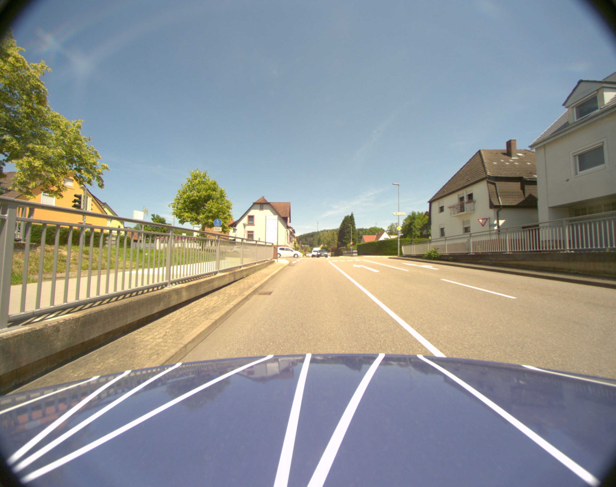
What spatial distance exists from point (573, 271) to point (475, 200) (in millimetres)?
14319

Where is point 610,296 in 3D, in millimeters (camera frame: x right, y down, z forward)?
(8249, 1372, 5924)

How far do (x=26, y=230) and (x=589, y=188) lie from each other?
2560 centimetres

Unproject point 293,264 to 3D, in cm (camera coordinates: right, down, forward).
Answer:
(-139, 161, 1913)

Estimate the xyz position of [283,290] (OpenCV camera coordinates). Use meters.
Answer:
(-0.96, 1.64, 7.99)

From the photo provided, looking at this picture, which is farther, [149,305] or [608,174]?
[608,174]

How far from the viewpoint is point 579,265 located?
7835mm

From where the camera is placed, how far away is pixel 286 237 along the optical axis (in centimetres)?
3891

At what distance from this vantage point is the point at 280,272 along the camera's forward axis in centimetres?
1271

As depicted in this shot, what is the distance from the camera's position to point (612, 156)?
37.1 feet

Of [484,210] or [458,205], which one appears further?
[458,205]

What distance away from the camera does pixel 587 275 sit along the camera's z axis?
300 inches

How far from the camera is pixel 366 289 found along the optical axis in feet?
25.0

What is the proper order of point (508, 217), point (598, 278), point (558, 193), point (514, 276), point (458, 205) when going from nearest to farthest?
point (598, 278) < point (514, 276) < point (558, 193) < point (508, 217) < point (458, 205)

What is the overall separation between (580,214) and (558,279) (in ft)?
35.9

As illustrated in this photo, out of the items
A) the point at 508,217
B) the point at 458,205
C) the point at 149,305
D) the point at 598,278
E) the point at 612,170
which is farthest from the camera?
the point at 458,205

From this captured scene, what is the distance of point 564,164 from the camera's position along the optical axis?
1343 centimetres

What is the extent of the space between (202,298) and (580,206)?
856 inches

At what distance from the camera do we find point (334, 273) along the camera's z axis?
12224 mm

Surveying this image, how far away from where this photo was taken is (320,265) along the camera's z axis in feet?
57.3

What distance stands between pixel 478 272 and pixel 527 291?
174 inches

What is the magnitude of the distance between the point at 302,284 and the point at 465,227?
2056 centimetres

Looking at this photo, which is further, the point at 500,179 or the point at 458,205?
the point at 458,205
